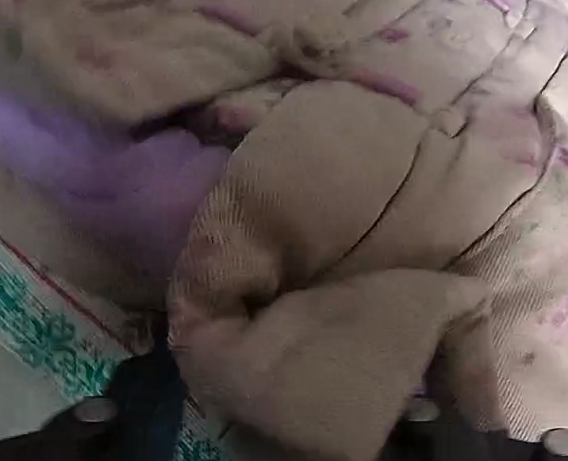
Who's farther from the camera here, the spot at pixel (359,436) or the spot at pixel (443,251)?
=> the spot at pixel (443,251)
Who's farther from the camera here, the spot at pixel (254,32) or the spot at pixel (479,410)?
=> the spot at pixel (254,32)
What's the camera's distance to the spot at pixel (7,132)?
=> 11.7 centimetres
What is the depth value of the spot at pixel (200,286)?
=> 9.7 centimetres
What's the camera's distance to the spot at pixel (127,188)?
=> 11.4 centimetres
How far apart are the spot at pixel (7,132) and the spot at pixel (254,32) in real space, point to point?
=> 7.7 centimetres
